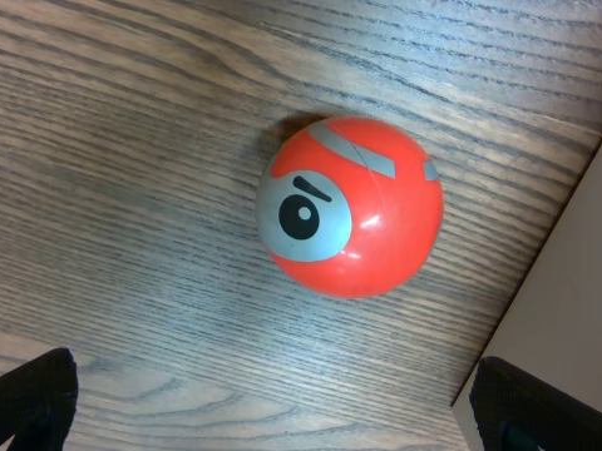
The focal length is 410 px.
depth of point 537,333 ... 16.3 cm.
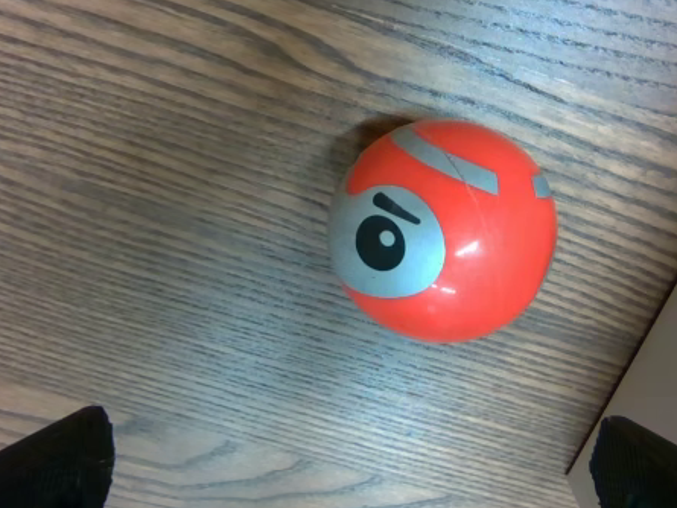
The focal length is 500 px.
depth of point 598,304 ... 16.9 cm.
